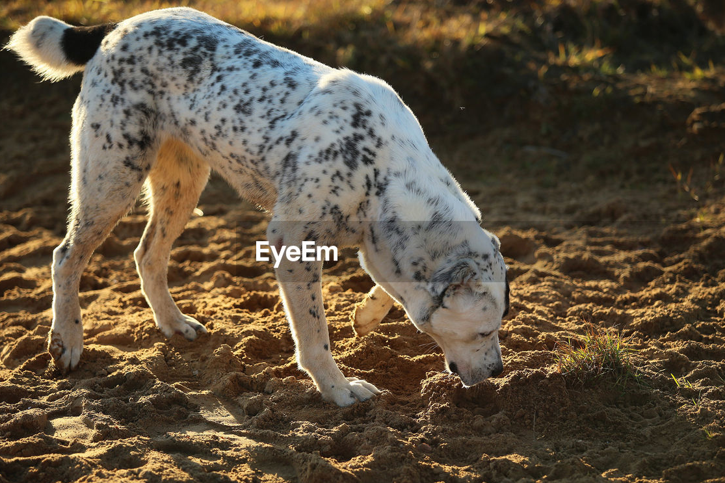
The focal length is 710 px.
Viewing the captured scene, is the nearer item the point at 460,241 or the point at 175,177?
the point at 460,241

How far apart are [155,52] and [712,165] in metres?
5.44

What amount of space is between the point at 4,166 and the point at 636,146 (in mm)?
6828

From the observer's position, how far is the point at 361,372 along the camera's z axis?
4.47 m

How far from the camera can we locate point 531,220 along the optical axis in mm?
6722

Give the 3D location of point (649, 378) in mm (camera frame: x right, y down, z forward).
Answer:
(1670, 799, 4138)

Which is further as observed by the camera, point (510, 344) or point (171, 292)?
point (171, 292)

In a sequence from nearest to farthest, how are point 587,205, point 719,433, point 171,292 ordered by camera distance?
point 719,433, point 171,292, point 587,205

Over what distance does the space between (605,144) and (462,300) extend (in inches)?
187

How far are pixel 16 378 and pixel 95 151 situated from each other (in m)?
1.50

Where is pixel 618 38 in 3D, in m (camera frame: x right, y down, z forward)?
(3.20, -2.54, 8.95)

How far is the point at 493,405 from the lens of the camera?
400 cm

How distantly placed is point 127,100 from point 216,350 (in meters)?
1.70

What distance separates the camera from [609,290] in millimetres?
5394

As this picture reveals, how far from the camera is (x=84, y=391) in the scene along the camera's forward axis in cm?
416

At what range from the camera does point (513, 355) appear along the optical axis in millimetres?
4430

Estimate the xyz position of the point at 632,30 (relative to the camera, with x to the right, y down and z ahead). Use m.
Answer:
(3.43, -2.67, 9.06)

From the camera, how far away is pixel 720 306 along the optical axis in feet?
16.4

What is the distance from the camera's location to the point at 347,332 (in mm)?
4968

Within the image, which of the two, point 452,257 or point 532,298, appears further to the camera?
point 532,298

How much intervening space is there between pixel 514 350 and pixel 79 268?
2875mm

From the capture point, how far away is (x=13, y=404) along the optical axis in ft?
13.4

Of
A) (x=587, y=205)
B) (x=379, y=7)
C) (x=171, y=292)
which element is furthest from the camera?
(x=379, y=7)
